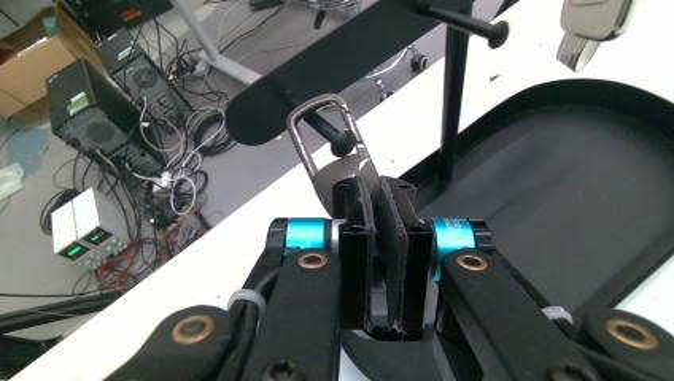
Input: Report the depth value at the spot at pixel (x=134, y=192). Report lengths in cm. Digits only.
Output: 129.7
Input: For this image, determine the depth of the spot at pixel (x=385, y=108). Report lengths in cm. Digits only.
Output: 39.3
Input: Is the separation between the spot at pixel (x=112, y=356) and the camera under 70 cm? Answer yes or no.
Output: Yes.
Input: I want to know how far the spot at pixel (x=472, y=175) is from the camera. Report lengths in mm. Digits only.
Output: 294
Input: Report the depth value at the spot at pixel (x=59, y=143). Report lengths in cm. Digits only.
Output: 175.4
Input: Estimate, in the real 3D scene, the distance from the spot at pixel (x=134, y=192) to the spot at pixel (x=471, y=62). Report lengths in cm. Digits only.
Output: 129.8
